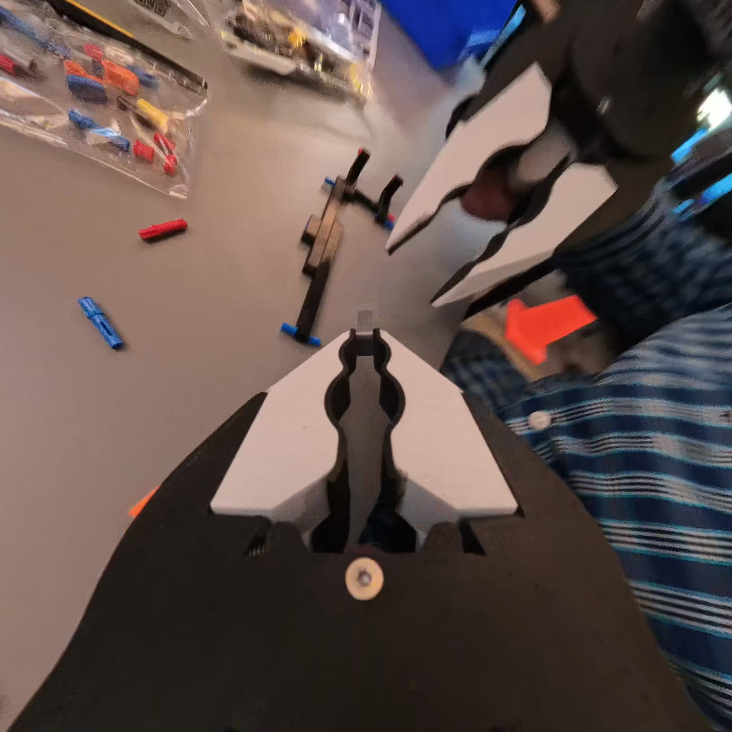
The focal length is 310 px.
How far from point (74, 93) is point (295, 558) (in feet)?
0.795

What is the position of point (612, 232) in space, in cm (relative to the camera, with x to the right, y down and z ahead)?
(20.1, -10.9, 25.0)

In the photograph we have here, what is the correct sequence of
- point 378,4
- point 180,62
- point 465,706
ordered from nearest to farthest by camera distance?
point 465,706
point 180,62
point 378,4

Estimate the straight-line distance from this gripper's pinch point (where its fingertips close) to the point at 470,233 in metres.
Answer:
0.261

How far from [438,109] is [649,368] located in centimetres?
42.1

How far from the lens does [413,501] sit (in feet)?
0.222

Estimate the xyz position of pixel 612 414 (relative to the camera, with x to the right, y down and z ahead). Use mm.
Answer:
(127, 25, 158)

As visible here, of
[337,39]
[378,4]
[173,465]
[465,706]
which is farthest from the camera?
[378,4]

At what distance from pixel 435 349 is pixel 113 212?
0.213 meters

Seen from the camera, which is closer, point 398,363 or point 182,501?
point 182,501

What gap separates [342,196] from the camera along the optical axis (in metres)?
0.245

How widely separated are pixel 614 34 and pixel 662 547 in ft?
0.709

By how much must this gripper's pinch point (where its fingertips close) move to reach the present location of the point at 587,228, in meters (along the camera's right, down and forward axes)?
(0.109, -0.052, 0.000)

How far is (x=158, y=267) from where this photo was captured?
0.503 feet

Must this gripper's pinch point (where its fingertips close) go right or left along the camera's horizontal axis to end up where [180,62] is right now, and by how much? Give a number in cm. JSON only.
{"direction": "left", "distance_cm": 12.2}

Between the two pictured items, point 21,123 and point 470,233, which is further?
point 470,233

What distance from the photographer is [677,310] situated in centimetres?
28.6

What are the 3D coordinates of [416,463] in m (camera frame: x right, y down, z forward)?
(0.012, 0.023, 0.073)

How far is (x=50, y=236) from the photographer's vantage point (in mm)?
133

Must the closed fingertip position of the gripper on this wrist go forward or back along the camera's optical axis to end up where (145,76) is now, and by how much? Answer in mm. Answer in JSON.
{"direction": "forward", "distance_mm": 28}

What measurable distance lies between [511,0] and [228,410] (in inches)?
29.96

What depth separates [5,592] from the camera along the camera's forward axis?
0.097 meters

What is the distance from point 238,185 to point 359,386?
14.9 cm

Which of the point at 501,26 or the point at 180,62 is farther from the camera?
the point at 501,26

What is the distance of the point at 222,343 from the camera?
15.8cm

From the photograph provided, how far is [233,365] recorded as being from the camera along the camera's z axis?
0.517 feet

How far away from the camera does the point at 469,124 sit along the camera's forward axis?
0.142 meters
